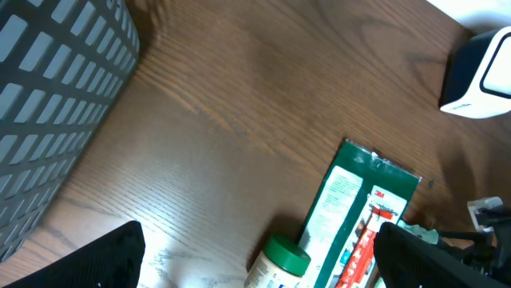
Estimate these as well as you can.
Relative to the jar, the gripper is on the left.
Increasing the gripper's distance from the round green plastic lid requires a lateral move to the left.
